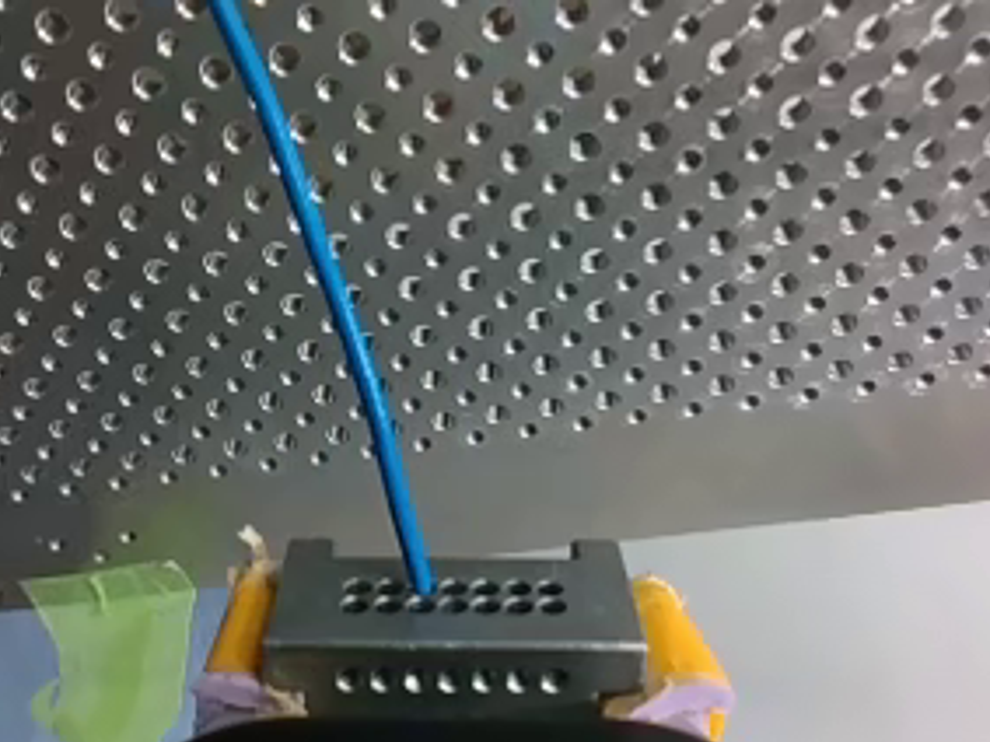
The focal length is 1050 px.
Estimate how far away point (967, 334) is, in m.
0.358
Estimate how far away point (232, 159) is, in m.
0.315
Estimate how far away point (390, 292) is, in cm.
34.7
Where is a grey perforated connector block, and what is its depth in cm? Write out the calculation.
Pixel: (522, 638)
Opposite edges: (271, 627), (642, 631)
Apparent size = √((642 − 271)² + (631 − 627)²) = 371 px
Physical size ≈ 3.9 cm
Depth = focal length × physical size / apparent size = 1050 × 3.9 / 371 = 11.0 cm
